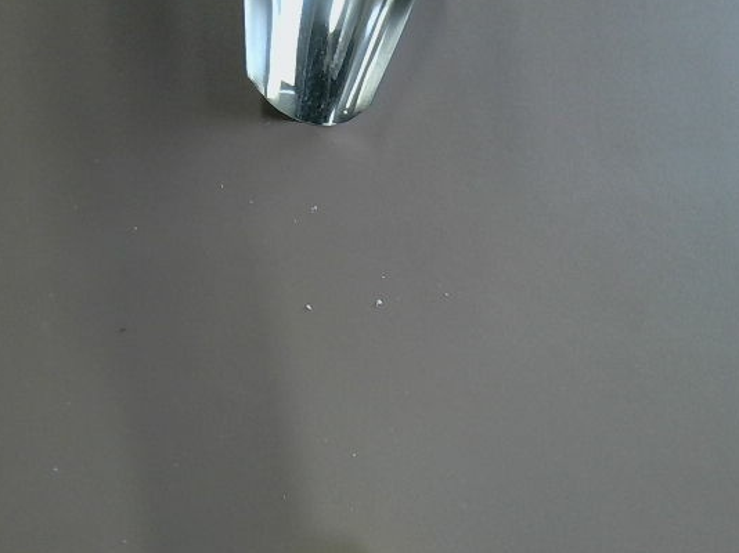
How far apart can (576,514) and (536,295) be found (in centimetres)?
12.6

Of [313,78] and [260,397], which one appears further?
[260,397]

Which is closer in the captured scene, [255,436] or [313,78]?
[313,78]

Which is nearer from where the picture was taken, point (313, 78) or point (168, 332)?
point (313, 78)

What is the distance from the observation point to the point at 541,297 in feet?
1.173

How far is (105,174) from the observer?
0.362 metres

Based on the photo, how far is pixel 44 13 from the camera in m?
0.361

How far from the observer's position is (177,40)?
36.0 centimetres

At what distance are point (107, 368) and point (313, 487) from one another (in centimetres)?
13.6

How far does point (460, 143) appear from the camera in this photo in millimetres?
357

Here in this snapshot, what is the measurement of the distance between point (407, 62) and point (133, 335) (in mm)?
218

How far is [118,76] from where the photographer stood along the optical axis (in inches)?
14.20

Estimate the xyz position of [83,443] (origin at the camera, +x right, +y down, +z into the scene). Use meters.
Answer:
(-0.163, 0.095, 0.366)

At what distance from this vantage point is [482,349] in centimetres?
35.9

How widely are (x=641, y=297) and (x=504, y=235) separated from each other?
8.4 cm

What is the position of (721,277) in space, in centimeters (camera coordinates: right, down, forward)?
(19.6, 0.0, 35.5)

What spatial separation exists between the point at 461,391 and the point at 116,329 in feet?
0.651

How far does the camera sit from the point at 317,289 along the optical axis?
36.1cm

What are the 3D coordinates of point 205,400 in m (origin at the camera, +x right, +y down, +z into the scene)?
(-0.093, 0.070, 0.364)

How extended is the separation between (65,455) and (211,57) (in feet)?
0.792

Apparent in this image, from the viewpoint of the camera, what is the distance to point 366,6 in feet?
1.081
